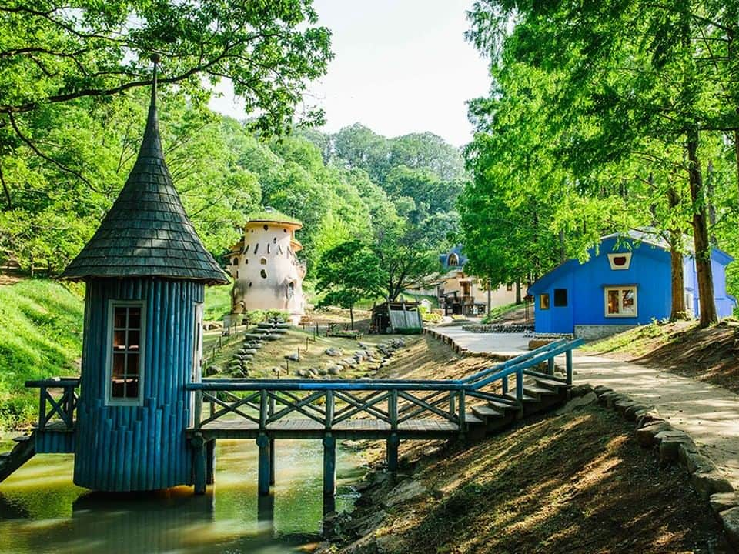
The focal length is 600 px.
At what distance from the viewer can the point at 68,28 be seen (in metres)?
12.7

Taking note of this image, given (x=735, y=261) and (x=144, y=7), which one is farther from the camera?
(x=735, y=261)

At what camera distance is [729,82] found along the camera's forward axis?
9.92 m

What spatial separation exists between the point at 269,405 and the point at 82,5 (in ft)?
29.5

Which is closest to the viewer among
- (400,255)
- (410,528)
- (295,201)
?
(410,528)

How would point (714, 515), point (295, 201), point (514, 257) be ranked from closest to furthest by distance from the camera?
point (714, 515) → point (514, 257) → point (295, 201)

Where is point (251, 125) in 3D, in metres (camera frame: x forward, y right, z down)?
(15.27, -3.00, -3.86)

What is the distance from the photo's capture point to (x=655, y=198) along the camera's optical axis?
18299 millimetres

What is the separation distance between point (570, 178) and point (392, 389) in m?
9.09

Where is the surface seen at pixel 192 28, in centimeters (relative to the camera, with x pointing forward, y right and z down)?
(1311, -386, -542)

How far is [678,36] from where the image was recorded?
28.2 ft

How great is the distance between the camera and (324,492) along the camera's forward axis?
10.7 meters

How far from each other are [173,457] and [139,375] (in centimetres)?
159

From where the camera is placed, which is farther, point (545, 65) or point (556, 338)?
point (556, 338)

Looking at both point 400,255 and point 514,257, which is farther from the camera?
point 400,255

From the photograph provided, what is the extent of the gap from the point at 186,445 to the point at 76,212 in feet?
44.7

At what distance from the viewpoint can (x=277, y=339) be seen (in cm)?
2884

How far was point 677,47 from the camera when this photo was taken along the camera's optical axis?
970 centimetres

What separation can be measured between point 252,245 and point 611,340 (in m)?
24.8

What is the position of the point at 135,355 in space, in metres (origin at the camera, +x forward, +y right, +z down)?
(10.94, -4.25, 1.42)

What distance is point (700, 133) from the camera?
41.6 feet

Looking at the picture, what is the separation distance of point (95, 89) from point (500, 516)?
12381 millimetres

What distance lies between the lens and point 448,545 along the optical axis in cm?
625
